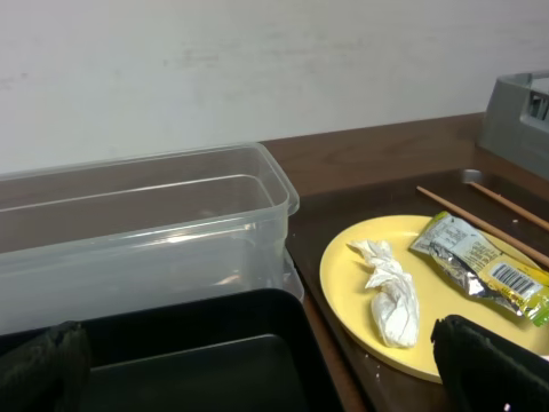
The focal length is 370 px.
Please report the distance between the fingertips and the crumpled white scrap located at (389,296).
8.6 inches.
